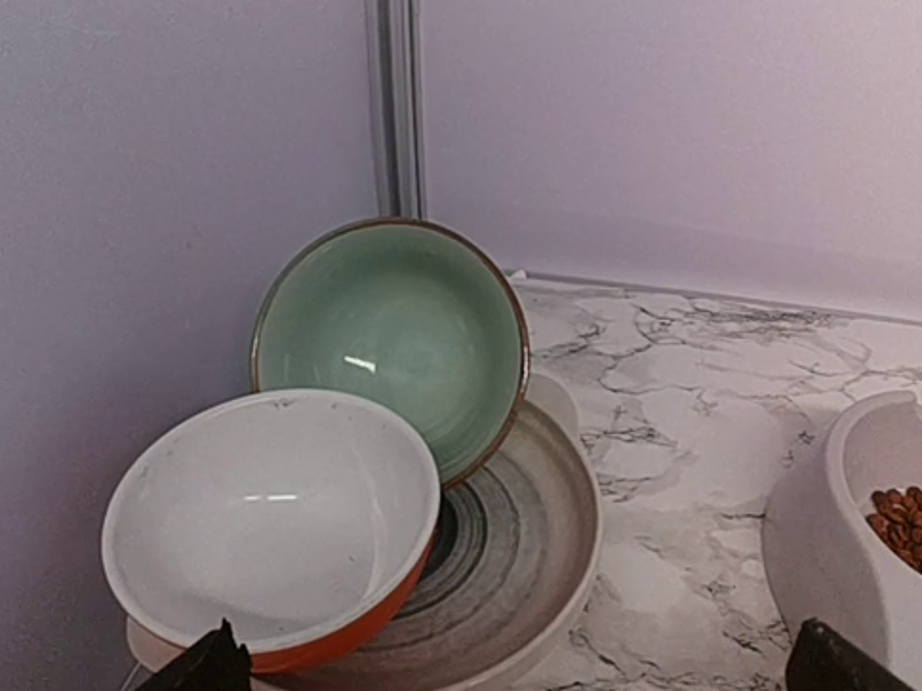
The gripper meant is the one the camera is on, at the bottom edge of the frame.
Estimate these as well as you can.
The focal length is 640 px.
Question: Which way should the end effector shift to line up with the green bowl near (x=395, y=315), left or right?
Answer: Left.

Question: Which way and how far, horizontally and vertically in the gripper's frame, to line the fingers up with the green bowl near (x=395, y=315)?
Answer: 5.4 cm left; 2.4 cm down.

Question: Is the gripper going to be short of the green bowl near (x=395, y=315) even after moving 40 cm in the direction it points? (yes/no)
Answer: No.

